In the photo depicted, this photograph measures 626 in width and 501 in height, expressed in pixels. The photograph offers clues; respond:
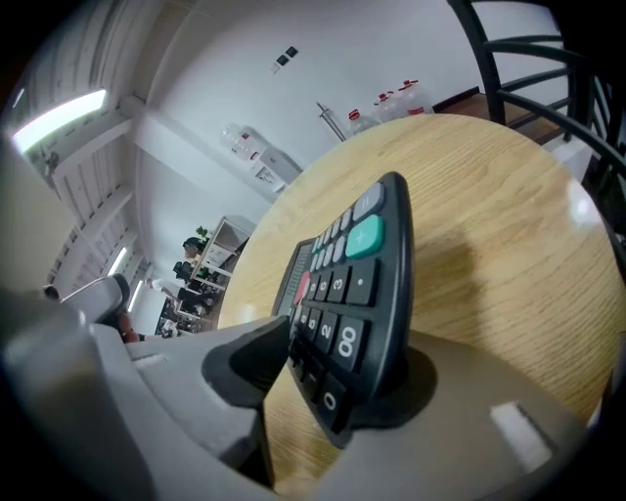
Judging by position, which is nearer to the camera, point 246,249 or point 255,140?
point 246,249

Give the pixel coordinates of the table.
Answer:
(509,235)

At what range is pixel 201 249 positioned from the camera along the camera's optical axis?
2.28 meters

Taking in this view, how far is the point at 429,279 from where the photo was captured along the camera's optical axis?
83 millimetres

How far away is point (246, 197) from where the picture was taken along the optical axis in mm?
1759

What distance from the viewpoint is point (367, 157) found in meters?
0.20

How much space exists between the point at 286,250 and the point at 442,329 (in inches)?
8.48

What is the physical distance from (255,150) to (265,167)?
8.80 inches

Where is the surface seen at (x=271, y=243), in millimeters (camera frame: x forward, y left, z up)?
(290, 90, 9)

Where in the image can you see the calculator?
(353, 284)

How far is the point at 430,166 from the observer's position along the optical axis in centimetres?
11.7

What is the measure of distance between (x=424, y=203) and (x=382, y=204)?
0.08 m

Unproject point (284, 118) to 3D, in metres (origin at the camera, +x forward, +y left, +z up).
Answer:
(1.220, 0.329, 1.340)

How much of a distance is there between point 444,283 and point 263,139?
1.92m

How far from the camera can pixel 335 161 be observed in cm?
27.3

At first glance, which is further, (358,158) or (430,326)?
(358,158)

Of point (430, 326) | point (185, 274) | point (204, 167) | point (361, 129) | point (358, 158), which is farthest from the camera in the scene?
point (185, 274)

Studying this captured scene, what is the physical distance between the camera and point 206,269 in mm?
3200

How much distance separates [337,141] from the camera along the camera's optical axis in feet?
4.64
